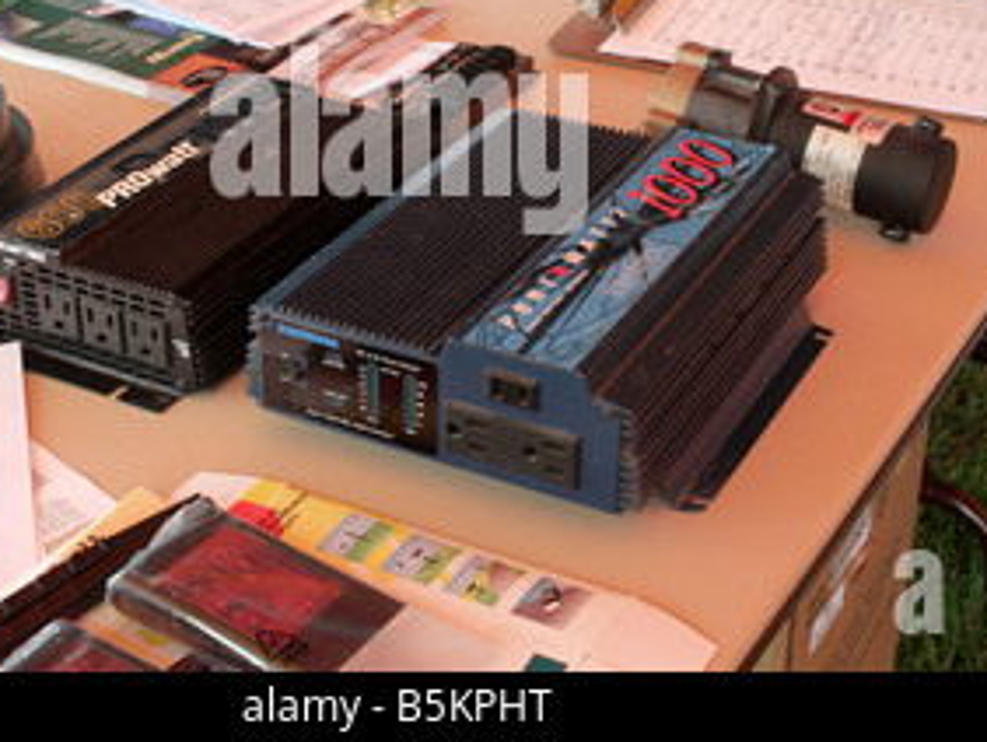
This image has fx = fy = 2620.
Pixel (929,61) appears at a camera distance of 184.0 cm.
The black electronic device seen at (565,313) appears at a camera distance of 146.4 cm.
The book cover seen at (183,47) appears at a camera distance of 189.5 cm.
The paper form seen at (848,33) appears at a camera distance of 188.2 cm.
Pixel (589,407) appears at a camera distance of 142.7 cm.
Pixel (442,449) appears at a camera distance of 148.7 cm.
